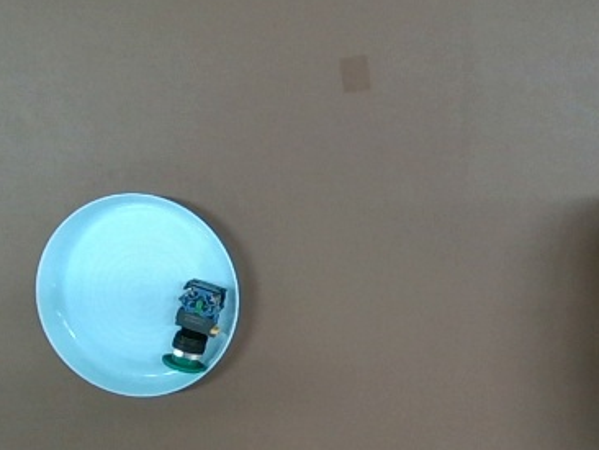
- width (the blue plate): 184 mm
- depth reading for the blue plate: 578 mm
